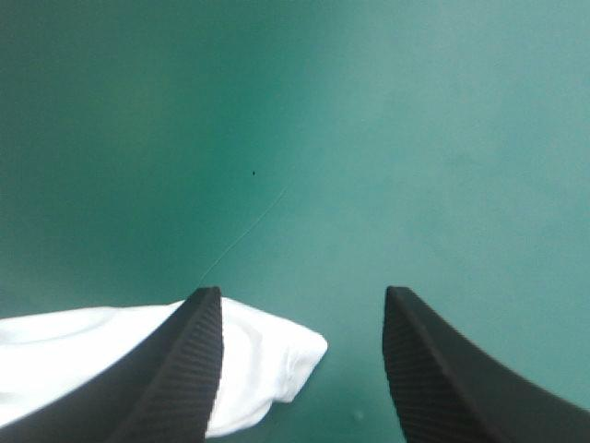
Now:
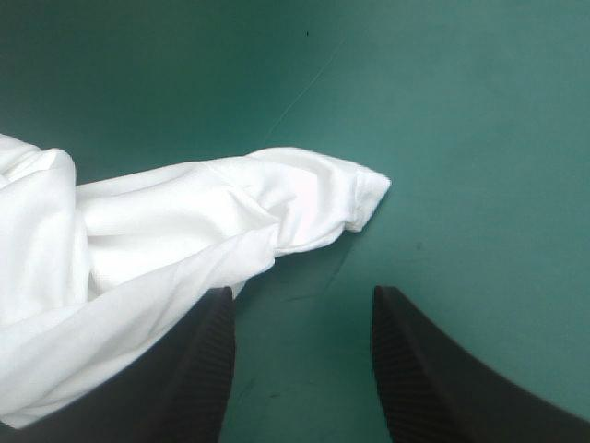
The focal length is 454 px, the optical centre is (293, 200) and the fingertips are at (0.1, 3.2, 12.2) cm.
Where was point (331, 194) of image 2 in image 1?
[260, 366]
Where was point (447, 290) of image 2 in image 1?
out of view
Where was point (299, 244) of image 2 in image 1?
[219, 425]
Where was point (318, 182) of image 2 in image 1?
[250, 346]
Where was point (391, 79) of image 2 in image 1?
[334, 229]
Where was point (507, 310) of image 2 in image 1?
out of view
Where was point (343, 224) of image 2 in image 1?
[271, 401]
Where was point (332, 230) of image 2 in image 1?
[258, 408]
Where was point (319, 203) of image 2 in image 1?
[248, 373]
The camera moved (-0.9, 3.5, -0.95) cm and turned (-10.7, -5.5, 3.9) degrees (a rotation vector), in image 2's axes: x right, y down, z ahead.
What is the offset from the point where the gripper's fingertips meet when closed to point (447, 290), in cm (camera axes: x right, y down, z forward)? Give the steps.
Same point in image 1: out of view, so can't triangulate
Estimated depth ≈ 22.9 cm
Right of the camera = (x − centre x) × depth ÷ focal length = (447 − 293) × 22.9 ÷ 454 = 7.8 cm
Down from the camera = (y − centre y) × depth ÷ focal length = (290 − 200) × 22.9 ÷ 454 = 4.5 cm
Offset = (right, down, depth) − fingertips = (7.8, 4.5, 22.9) − (0.1, 3.2, 12.2) = (7.7, 1.3, 10.7) cm
Between the fingers? no
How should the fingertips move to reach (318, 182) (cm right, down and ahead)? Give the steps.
Same point in image 1: (250, 346)
Lens distortion: small
Corrected for the turn = (250, 346) rotated by (10.7, 5.5, -3.9) degrees = (301, 257)
Disparity in y = 257 − 182 = 75 px
Pixels from centre = 257 − 200 = 57 px
Depth = (focal length × move down − pixels from centre × move ahead) ÷ disparity = (454 × 3.5 − 57 × (-0.95)) ÷ 75 = (1589 − (-54.15)) ÷ 75 = 1643.15 ÷ 75 = 21.9 cm
Right of the camera = (x − centre x) × depth ÷ focal length = (318 − 293) × 21.9 ÷ 454 = 1.2 cm
Down from the camera = (y − centre y) × depth ÷ focal length = (182 − 200) × 21.9 ÷ 454 = -0.9 cm
Offset = (right, down, depth) − fingertips = (1.2, -0.9, 21.9) − (0.1, 3.2, 12.2) = (1.1, -4.1, 9.7) cm
Between the fingers? no
